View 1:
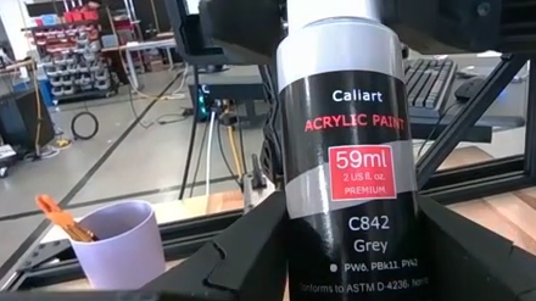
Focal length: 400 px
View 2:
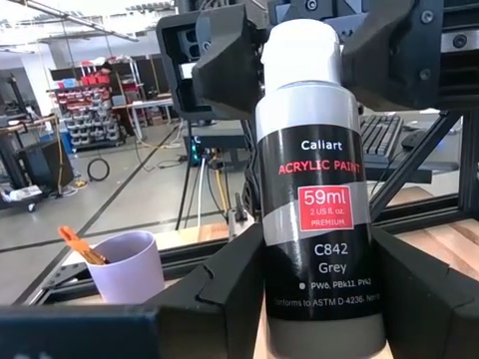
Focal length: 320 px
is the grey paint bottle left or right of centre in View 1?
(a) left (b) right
(b) right
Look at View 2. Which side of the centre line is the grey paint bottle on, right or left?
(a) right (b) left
(a) right
